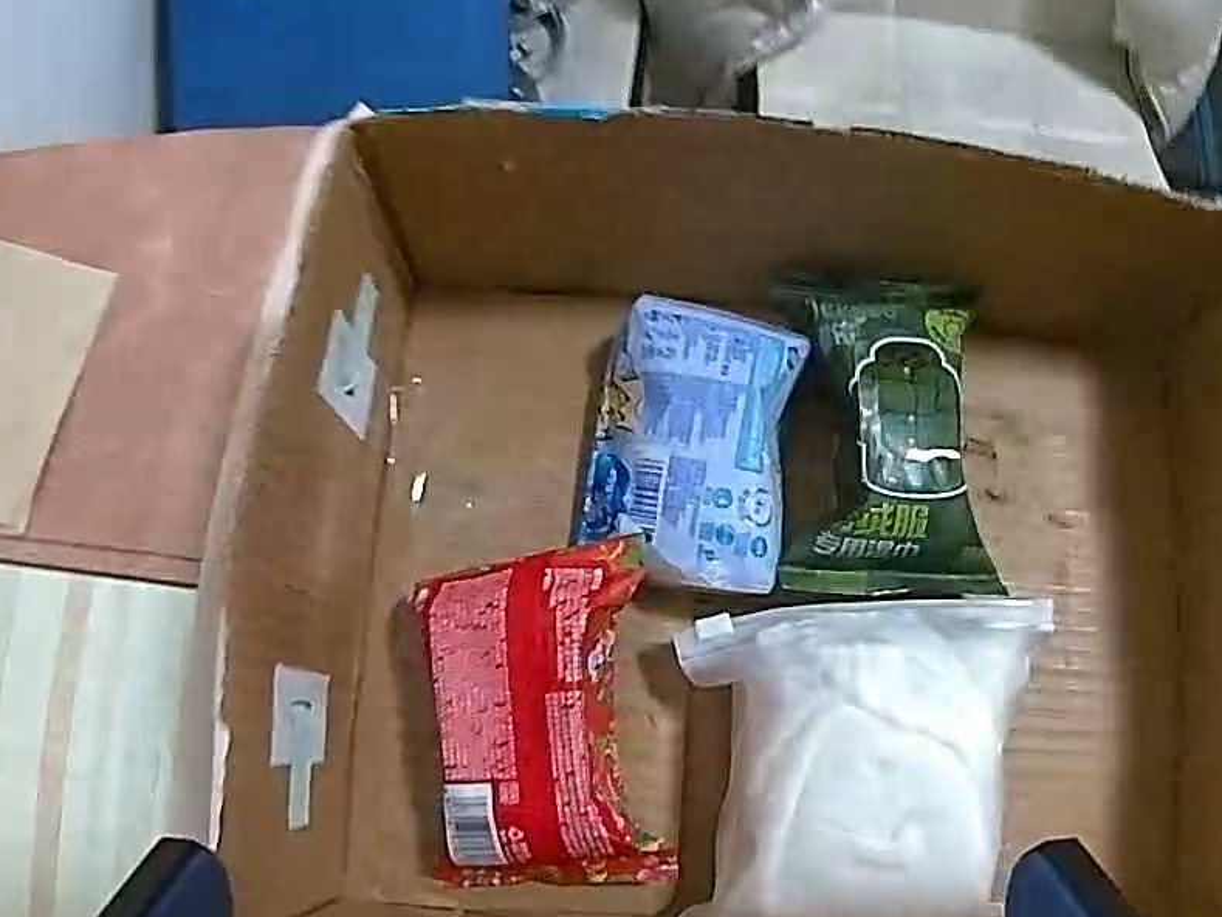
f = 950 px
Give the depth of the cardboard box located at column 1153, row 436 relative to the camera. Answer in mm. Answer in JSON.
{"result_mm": 357}
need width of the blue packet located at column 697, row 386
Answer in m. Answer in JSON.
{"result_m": 0.07}
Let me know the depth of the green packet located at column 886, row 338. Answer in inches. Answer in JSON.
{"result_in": 12}
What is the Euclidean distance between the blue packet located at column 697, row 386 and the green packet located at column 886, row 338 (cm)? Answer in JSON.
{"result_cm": 7}
